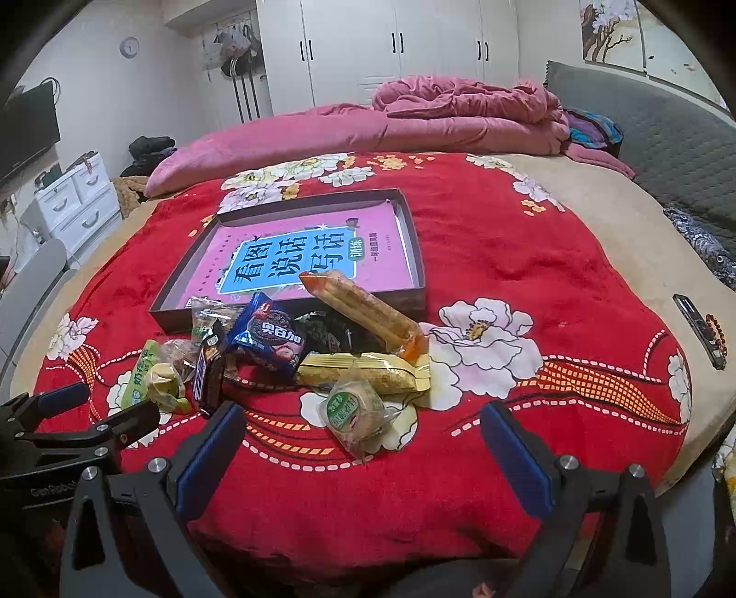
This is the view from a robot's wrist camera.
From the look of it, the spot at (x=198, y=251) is 35.7 cm from the camera.
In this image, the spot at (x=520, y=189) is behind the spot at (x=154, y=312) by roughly 16.3 cm.
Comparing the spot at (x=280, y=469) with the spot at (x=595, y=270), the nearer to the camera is the spot at (x=280, y=469).
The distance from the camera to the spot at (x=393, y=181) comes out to 43.8 cm.
